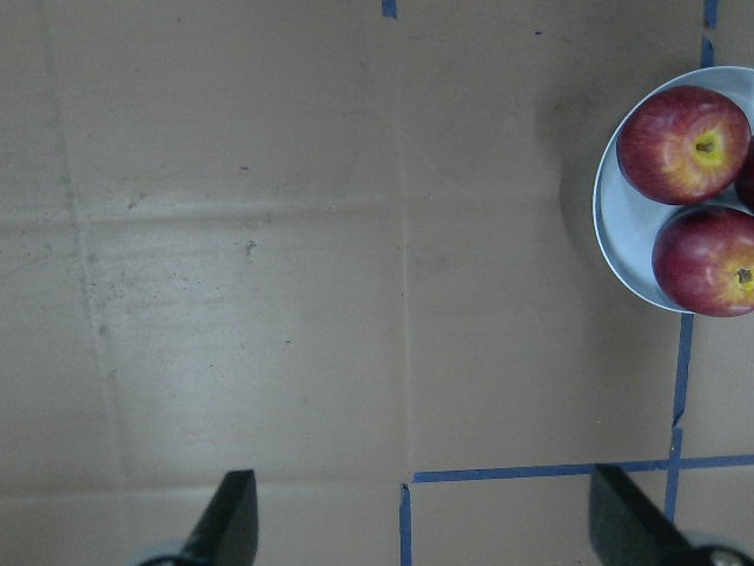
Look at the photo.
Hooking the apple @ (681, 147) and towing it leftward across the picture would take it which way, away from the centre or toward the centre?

toward the centre

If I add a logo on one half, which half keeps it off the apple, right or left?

left

